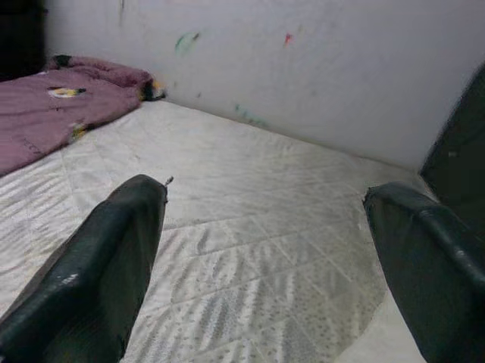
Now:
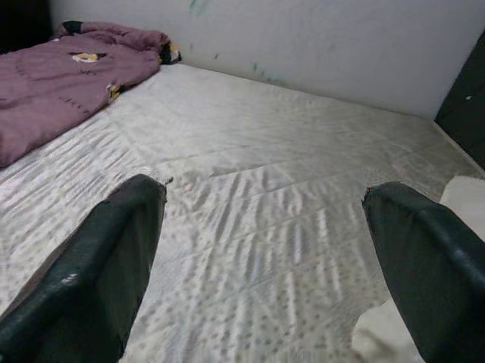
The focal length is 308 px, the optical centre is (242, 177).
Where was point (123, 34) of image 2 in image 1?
[107, 70]
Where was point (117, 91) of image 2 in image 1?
[84, 129]
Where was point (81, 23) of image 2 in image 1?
[69, 58]
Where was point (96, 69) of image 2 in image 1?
[69, 105]
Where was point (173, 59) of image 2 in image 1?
[155, 96]
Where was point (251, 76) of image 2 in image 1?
[232, 116]
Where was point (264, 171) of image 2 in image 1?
[207, 228]
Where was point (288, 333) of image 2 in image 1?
out of view
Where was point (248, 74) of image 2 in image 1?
[229, 114]
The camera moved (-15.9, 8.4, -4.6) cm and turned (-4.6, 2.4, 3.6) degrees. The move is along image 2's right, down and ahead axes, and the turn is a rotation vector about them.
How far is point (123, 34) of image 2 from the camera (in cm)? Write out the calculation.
Same point in image 1: (107, 70)
Lens distortion: small
With the camera's turn undone = (107, 70) rotated by (4.6, -2.4, -3.6) degrees = (79, 49)
Disparity in x = 79 - 123 = -44 px
Pixels from centre = 79 - 242 = -163 px
Depth = (focal length * move right - pixels from centre * move ahead) / disparity = (308 * (-15.9) - (-163) * (-4.6)) / (-44) = (-4897.2 - 749.8) / (-44) = -5647 / (-44) = 128.3 cm
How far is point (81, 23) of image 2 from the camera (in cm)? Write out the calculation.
Same point in image 1: (69, 58)
Lens distortion: small
With the camera's turn undone = (69, 58) rotated by (4.6, -2.4, -3.6) degrees = (37, 37)
Disparity in x = 37 - 81 = -44 px
Pixels from centre = 37 - 242 = -205 px
Depth = (focal length * move right - pixels from centre * move ahead) / disparity = (308 * (-15.9) - (-205) * (-4.6)) / (-44) = (-4897.2 - 943) / (-44) = -5840.2 / (-44) = 132.7 cm
